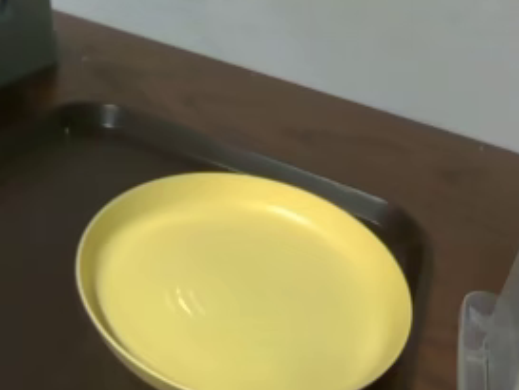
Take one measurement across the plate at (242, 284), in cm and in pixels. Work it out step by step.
Actual size ≈ 18.0 cm
Opposite edges: (79, 255), (405, 336)
Apparent size = sqrt((405 - 79)^2 + (336 - 255)^2) = 336 px
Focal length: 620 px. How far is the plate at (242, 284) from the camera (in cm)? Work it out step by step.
Depth = focal length * actual size / apparent size = 620 * 18.0 / 336 = 33.2 cm
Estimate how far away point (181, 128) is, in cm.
47.9
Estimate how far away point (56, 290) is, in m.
0.33
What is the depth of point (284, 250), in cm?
38.6
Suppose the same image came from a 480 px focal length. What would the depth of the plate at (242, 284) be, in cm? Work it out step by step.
Depth = focal length * actual size / apparent size = 480 * 18.0 / 336 = 25.7 cm
